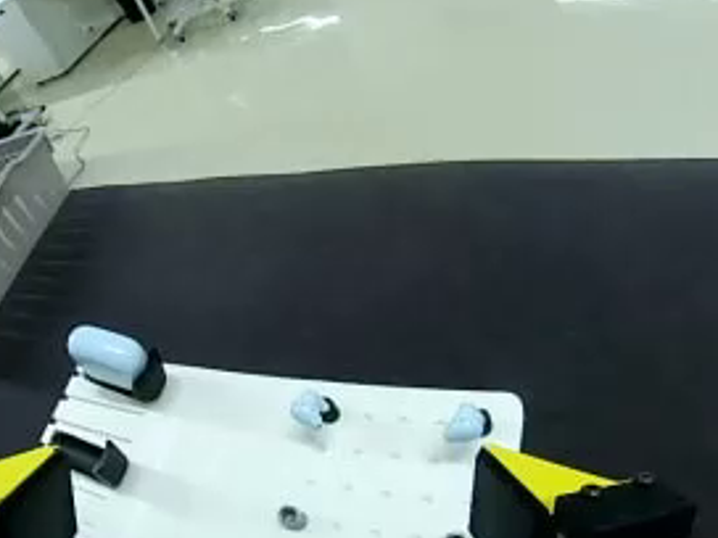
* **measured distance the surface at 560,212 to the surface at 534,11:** 207.1 centimeters
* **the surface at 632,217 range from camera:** 31.5 centimeters
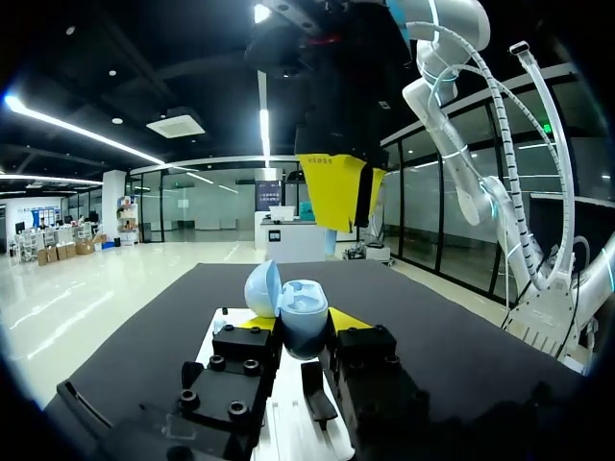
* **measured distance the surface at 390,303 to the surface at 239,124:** 365.0 centimeters
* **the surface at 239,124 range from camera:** 303.2 centimeters
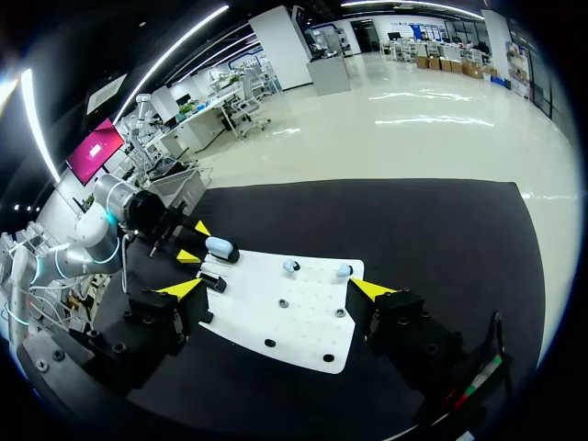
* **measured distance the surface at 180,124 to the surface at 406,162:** 367.9 centimeters
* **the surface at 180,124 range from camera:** 305.9 centimeters
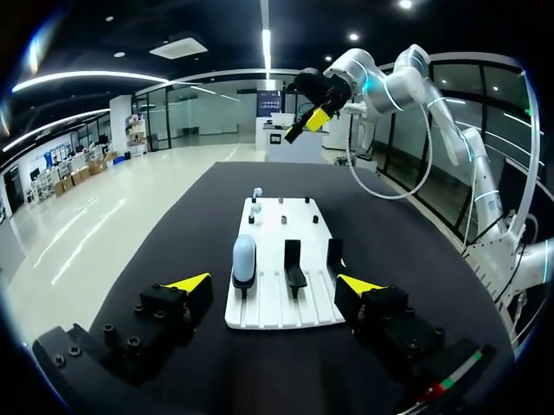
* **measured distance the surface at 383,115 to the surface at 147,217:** 201.0 centimeters
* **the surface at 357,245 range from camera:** 28.6 centimeters
